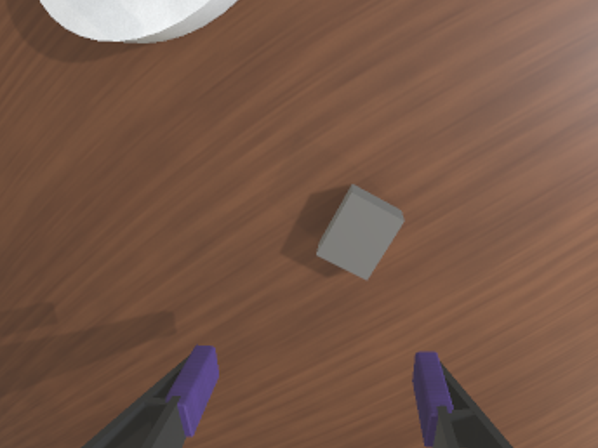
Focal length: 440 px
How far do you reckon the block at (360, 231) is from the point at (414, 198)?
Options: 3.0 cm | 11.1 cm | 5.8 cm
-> 3.0 cm
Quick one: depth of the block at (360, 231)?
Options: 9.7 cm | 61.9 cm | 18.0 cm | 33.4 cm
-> 18.0 cm
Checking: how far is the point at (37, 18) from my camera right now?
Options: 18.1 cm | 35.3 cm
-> 18.1 cm
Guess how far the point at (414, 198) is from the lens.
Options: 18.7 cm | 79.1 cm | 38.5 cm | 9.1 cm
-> 18.7 cm
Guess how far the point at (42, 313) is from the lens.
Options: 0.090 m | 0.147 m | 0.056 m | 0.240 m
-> 0.240 m
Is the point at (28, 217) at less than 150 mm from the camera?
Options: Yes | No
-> No
